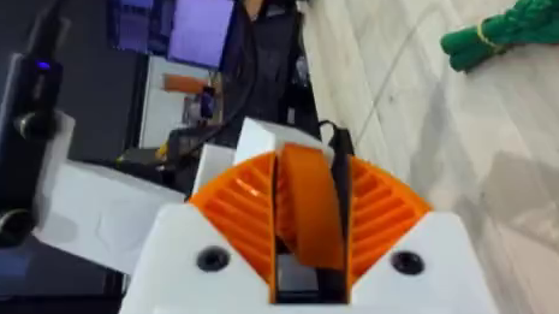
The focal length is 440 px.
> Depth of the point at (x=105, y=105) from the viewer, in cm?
228 centimeters
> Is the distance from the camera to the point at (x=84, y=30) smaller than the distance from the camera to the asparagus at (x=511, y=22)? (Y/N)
N
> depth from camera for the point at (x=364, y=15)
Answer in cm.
49 centimeters
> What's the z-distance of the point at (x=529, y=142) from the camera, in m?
0.26 meters
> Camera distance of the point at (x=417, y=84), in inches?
15 inches
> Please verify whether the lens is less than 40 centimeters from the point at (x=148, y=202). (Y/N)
Y
